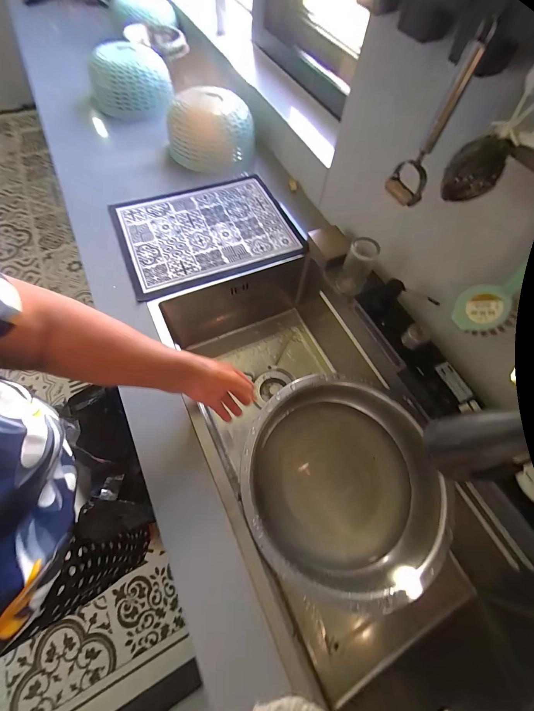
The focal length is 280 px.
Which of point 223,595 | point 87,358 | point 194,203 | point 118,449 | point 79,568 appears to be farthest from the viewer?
point 194,203

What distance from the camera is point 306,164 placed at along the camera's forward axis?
32.47 inches

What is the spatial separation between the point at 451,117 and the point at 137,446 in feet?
1.971

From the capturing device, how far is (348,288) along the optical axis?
0.599m

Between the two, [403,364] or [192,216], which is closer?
[403,364]

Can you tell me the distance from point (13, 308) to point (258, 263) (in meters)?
0.445

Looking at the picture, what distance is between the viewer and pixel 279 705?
31.2 centimetres

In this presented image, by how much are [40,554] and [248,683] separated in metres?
0.287

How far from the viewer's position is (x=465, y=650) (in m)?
0.449

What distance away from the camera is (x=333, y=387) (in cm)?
53.3

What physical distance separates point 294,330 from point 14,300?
1.987 feet

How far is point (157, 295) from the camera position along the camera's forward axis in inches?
21.90

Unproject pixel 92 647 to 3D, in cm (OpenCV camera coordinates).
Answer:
(-55.7, 93.6, 89.1)

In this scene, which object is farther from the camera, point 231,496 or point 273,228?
point 273,228

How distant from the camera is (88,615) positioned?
3.029 ft

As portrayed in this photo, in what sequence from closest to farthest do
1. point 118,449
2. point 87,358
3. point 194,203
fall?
point 87,358 < point 118,449 < point 194,203

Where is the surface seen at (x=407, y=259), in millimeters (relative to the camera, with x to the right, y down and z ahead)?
(308, -210, 610)

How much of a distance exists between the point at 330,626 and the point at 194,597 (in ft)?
0.996

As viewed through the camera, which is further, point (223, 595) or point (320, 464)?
point (320, 464)

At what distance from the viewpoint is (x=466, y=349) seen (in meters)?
0.570

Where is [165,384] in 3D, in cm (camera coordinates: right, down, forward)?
(-14.1, 4.0, 38.7)

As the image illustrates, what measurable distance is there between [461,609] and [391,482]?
0.265m

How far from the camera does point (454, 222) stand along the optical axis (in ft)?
1.684
